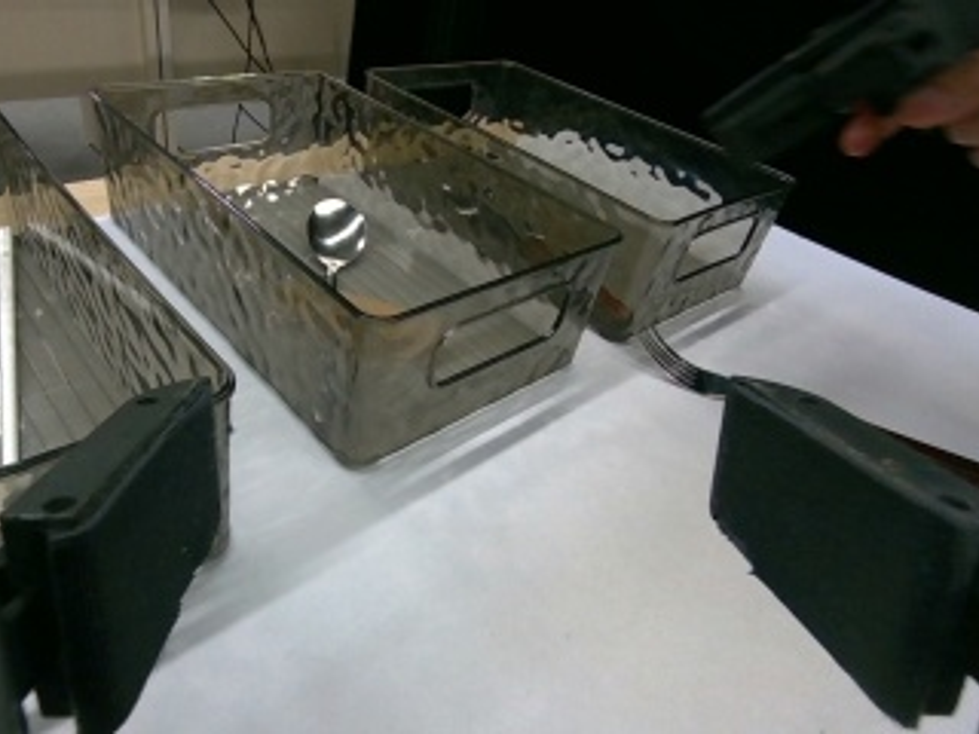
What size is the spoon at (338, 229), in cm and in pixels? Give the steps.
True span: about 4.2 cm
Opposite edges: (338, 200), (338, 270)
Span in pixels = 270 - 200 = 70 px
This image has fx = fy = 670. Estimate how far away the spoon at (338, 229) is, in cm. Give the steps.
Depth = focal length * true span / span in pixels = 670 * 4.2 / 70 = 40.2 cm
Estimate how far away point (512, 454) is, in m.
0.296
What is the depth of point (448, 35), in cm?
135.8
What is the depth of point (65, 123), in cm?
150.0
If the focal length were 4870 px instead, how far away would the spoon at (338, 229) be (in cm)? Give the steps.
Depth = focal length * true span / span in pixels = 4870 * 4.2 / 70 = 292.2 cm
